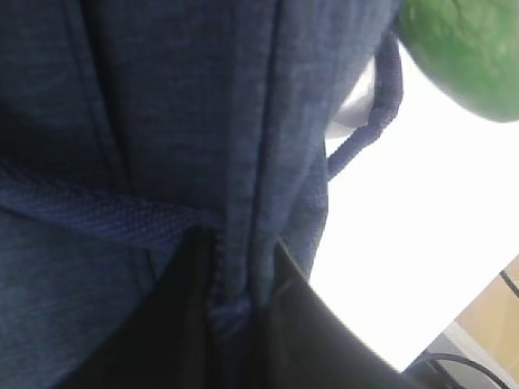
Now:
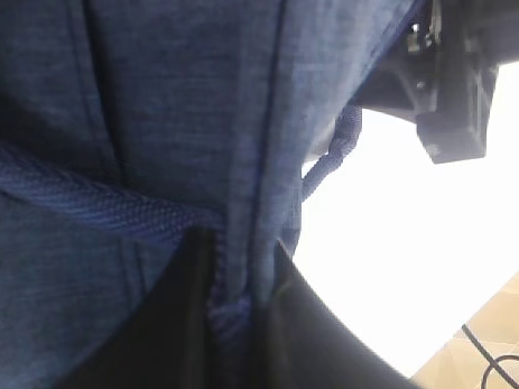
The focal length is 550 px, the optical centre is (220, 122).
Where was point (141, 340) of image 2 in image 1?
on the gripper
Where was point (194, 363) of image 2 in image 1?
on the gripper
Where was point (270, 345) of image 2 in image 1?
on the gripper
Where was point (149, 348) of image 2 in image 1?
on the gripper
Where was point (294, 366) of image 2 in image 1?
on the gripper
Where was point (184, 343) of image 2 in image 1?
on the gripper
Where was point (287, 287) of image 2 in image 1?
on the gripper
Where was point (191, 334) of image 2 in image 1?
on the gripper
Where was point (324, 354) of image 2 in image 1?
on the gripper
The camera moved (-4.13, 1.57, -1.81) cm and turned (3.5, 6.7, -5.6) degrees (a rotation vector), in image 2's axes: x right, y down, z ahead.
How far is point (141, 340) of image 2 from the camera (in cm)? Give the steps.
Match in image 1: it moves with the camera, so can't triangulate
Depth ≈ 7.7 cm
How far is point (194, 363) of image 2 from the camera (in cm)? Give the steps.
Match in image 1: it moves with the camera, so can't triangulate
Depth ≈ 7.2 cm
